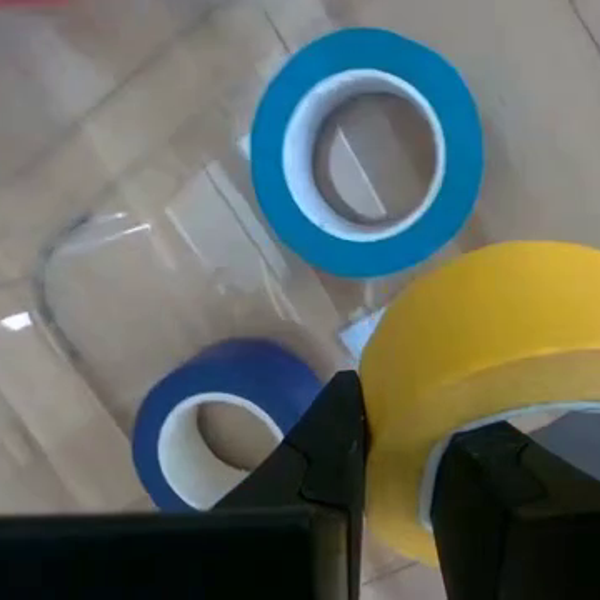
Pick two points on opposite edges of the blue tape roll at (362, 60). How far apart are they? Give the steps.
True span: about 5.9 cm
Opposite edges: (250, 152), (482, 152)
Span in pixels = 482 - 250 = 232 px
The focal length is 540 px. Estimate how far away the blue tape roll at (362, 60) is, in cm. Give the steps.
Distance = focal length * true span / span in pixels = 540 * 5.9 / 232 = 13.7 cm
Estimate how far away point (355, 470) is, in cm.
6.8
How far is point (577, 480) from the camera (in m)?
0.063
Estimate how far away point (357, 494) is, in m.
0.069
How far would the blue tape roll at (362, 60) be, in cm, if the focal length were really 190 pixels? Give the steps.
Distance = focal length * true span / span in pixels = 190 * 5.9 / 232 = 4.8 cm
